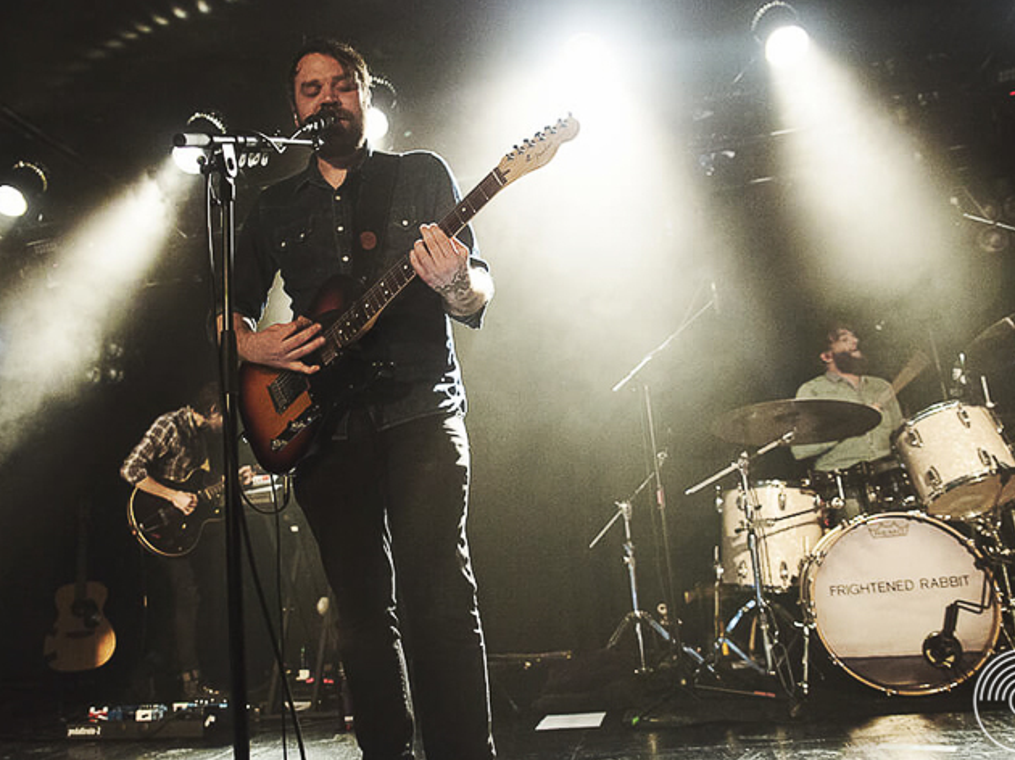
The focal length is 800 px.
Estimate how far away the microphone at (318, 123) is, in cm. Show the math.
Opposite edges: (294, 137), (337, 112)
True size across the view ≈ 12.7 cm
Size in pixels = √((337 - 294)² + (137 - 112)²) = 50 px
Distance from the camera = focal length · true size / size in pixels = 800 · 12.7 / 50 = 203.2 cm
